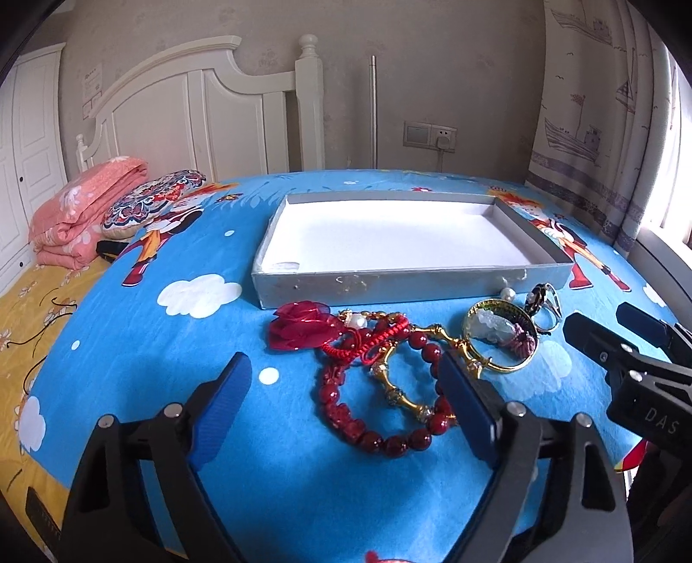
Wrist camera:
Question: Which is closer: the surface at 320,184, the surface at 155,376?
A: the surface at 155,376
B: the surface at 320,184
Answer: A

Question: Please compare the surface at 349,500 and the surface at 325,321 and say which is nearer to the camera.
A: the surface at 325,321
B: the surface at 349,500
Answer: B

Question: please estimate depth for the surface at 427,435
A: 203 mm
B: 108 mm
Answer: B

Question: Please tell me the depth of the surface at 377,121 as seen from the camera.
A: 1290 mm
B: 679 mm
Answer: B

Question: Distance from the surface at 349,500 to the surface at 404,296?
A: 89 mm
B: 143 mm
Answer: B

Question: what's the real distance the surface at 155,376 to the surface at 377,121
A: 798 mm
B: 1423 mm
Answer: A

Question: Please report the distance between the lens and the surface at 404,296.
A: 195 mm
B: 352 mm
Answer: A

